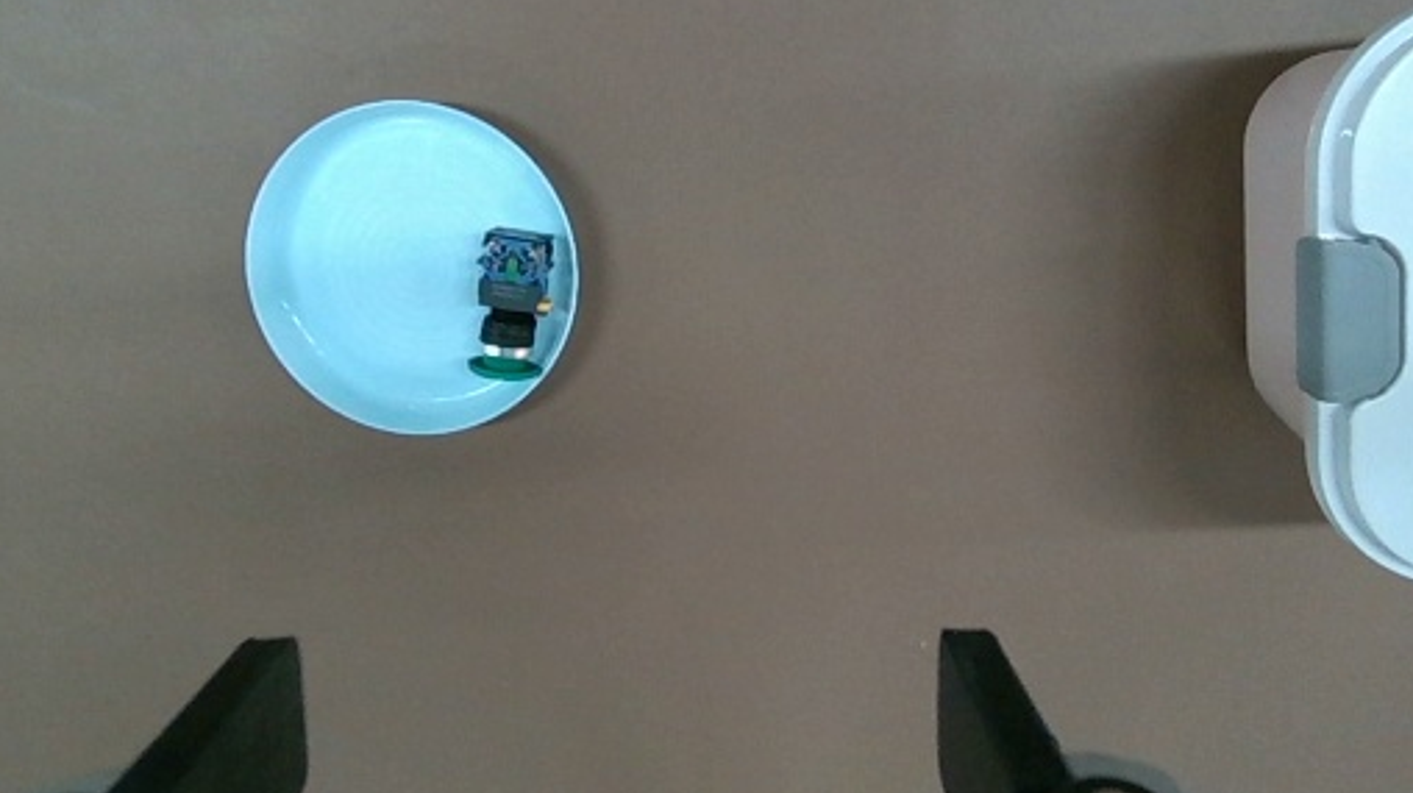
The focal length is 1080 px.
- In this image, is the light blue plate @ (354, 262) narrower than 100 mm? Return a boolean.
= false
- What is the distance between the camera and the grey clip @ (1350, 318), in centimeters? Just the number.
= 42
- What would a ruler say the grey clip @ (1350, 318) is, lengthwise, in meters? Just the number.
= 0.07
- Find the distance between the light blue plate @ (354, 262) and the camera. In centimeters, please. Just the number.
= 60
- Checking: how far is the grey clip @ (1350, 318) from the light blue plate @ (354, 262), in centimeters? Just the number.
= 48
